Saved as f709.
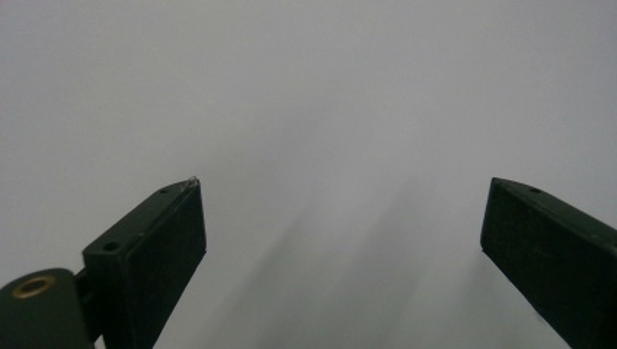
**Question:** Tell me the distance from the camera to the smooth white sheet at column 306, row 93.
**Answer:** About 17.4 centimetres.

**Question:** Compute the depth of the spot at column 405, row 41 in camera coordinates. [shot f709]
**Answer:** About 18.3 centimetres.

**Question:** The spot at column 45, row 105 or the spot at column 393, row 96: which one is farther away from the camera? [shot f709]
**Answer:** The spot at column 45, row 105.

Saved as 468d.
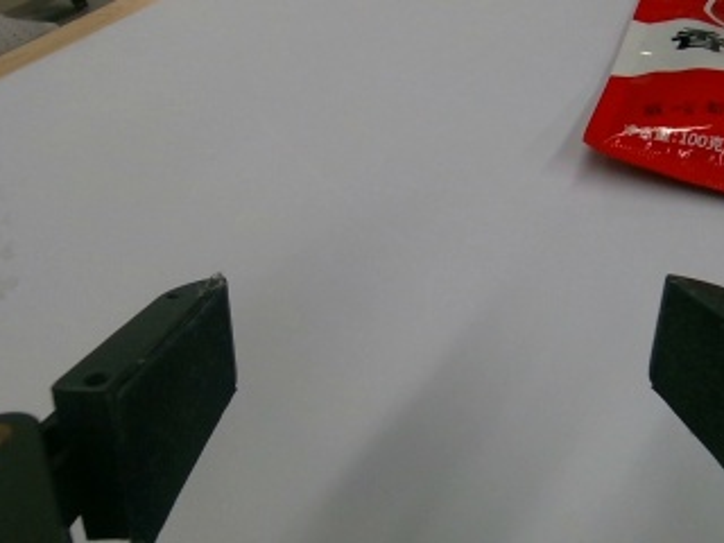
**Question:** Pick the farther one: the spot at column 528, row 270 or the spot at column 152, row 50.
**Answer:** The spot at column 152, row 50.

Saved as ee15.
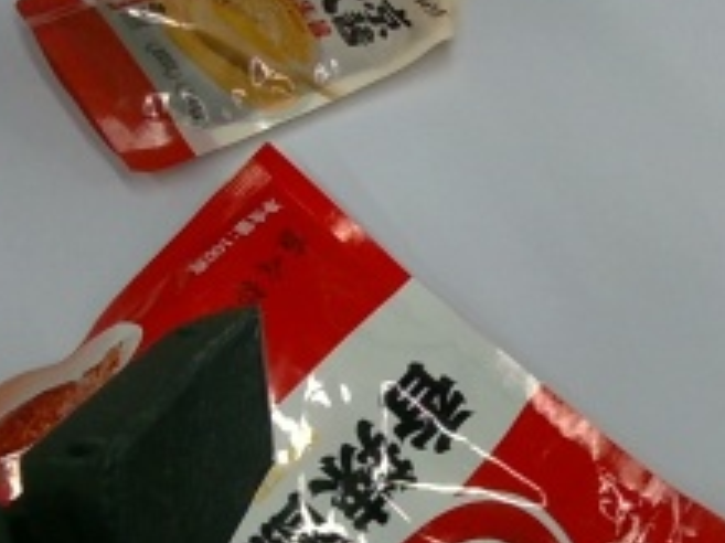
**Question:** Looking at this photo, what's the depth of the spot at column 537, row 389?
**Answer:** About 23.7 centimetres.

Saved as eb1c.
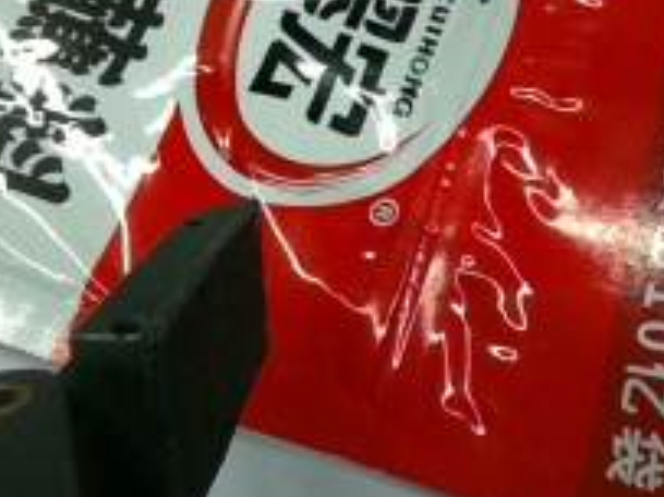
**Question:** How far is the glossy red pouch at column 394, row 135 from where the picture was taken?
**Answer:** About 12.4 centimetres.

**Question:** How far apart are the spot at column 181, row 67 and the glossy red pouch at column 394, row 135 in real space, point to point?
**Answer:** About 4.7 centimetres.

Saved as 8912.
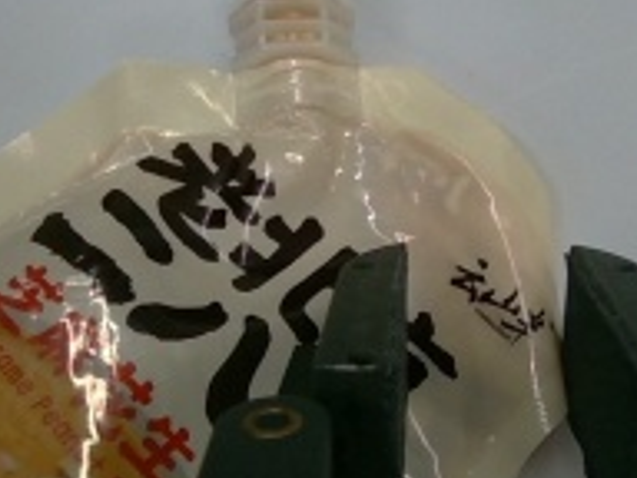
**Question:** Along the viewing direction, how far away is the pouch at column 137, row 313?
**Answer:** About 10.4 centimetres.

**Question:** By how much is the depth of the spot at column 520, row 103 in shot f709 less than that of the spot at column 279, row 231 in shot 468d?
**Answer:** 6.0 centimetres.

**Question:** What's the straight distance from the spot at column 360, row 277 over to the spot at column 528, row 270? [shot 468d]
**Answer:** About 6.4 centimetres.

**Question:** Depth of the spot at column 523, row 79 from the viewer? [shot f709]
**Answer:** About 15.9 centimetres.

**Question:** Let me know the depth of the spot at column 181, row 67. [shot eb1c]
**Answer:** About 14.2 centimetres.

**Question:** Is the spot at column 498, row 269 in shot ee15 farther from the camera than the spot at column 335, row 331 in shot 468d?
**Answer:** Yes.

